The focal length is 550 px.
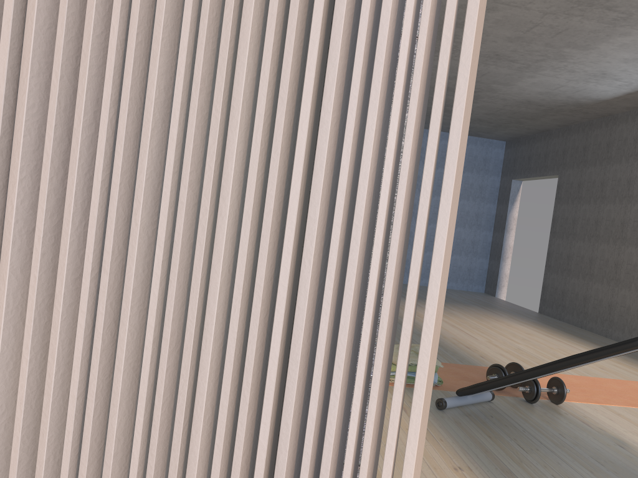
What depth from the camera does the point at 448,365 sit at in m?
4.24

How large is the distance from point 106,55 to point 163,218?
22 centimetres

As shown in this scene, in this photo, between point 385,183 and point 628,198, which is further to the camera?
point 628,198

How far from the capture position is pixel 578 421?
327cm

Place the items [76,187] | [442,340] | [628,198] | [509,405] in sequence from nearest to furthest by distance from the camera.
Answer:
[76,187] < [509,405] < [442,340] < [628,198]

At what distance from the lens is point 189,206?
714 mm

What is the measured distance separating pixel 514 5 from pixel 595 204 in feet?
12.8

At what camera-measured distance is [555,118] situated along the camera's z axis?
301 inches

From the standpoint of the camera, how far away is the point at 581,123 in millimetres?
7696

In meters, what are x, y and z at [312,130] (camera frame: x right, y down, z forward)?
(-0.01, -0.15, 0.75)

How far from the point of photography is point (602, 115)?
23.4ft

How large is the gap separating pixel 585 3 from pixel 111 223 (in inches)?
168

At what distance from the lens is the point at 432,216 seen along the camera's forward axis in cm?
986

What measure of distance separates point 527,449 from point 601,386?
72.2 inches

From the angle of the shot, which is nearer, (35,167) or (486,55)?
(35,167)

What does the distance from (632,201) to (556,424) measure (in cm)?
431

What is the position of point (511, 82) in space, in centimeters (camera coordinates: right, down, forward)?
(216, -175, 618)

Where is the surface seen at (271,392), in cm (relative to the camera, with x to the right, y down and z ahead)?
(-6, 20, 73)

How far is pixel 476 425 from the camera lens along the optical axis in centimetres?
298

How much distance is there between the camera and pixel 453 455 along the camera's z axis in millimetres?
2535

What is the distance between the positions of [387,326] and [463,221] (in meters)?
9.53

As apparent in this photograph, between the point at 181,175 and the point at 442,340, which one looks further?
the point at 442,340

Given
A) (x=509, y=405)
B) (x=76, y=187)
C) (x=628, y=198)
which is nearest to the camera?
(x=76, y=187)
